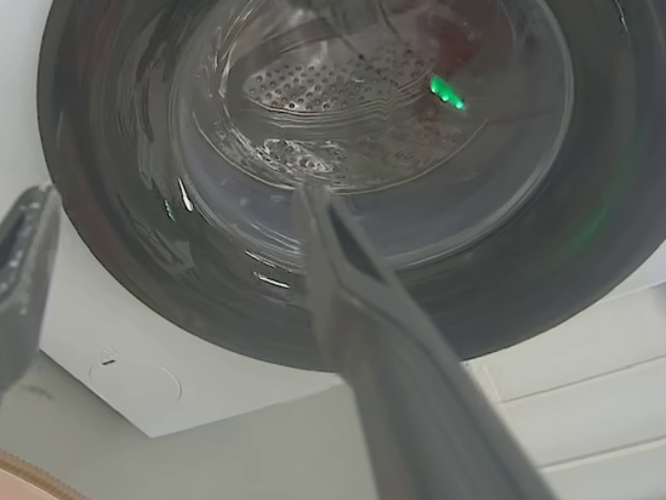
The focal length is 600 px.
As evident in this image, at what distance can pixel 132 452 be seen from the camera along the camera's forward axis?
819 mm

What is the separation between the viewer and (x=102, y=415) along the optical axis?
31.21 inches

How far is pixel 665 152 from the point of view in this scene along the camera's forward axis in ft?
1.594

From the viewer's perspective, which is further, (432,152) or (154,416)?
(154,416)

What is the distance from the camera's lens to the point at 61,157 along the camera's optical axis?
0.456 metres

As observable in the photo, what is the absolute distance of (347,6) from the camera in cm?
46.3

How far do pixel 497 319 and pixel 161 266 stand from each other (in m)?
0.304

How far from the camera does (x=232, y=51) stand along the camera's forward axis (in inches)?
18.65

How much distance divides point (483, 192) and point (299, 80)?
0.186 m

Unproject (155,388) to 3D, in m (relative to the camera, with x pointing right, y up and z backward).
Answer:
(-0.221, -0.177, -0.752)

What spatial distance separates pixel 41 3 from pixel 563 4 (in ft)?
1.224

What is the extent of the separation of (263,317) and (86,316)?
0.220 m

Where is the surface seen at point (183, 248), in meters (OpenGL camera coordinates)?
(-0.135, 0.000, -0.541)

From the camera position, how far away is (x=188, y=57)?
0.447 metres

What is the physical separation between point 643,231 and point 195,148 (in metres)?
0.364

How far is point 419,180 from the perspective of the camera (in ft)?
1.891

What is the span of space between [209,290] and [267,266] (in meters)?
0.060

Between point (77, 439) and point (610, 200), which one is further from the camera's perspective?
point (77, 439)

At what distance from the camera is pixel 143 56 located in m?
0.420

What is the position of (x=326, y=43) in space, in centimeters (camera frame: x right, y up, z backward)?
(-0.3, 17.1, -48.8)
